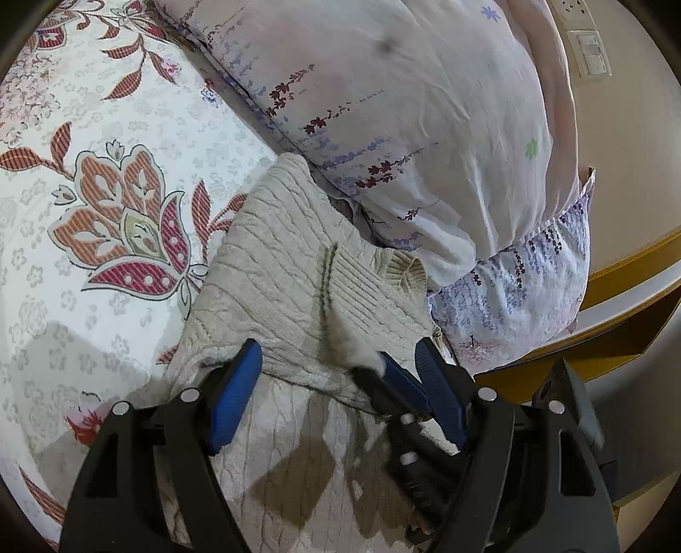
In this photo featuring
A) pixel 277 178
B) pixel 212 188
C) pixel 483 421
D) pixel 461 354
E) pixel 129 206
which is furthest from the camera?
pixel 461 354

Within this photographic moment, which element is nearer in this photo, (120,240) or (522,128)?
(120,240)

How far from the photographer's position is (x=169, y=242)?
102 millimetres

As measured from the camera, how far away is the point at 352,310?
0.181 metres

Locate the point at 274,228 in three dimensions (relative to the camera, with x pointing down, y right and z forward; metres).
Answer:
(-0.028, -0.037, 0.144)

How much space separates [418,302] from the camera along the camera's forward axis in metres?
0.327

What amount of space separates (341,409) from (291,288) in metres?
0.088

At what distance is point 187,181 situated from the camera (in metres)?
0.117

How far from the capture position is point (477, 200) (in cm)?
22.5

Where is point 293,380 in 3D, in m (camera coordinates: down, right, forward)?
(0.057, -0.024, 0.134)

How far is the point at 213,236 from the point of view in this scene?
0.126m

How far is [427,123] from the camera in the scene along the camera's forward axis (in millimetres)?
167

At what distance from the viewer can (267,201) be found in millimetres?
145

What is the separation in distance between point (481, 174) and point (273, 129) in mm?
188

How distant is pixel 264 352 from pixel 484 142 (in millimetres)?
227

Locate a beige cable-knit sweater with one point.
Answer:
(294, 272)

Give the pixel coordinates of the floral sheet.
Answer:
(107, 192)

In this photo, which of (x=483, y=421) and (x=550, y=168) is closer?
(x=483, y=421)

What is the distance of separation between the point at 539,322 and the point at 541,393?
40.4 cm
